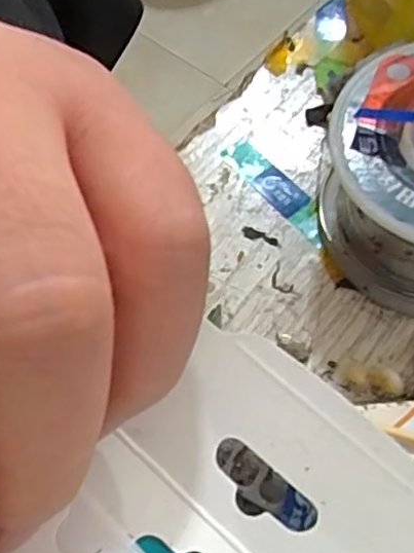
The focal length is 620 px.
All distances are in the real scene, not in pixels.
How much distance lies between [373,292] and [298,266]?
0.019 meters

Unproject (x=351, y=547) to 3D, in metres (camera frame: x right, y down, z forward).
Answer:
(0.025, 0.047, 0.103)

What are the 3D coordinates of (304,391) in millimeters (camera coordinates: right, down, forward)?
(18, 21, 109)

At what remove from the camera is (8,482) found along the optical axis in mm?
84

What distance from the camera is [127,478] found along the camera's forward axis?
11.7 centimetres

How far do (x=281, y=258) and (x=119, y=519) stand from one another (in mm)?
73

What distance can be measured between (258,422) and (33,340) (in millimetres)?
51

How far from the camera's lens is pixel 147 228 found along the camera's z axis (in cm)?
9.0

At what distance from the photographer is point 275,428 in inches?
4.33

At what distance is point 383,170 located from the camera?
0.126 meters

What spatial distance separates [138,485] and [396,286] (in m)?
0.073

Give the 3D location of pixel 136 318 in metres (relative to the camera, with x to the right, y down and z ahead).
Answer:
(-0.010, 0.006, 0.092)

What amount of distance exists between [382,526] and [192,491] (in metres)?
0.035

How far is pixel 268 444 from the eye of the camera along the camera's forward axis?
0.361 feet

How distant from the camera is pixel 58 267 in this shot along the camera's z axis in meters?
0.077

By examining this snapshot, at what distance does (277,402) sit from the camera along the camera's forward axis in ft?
0.363

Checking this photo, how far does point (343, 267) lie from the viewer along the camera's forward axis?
149mm
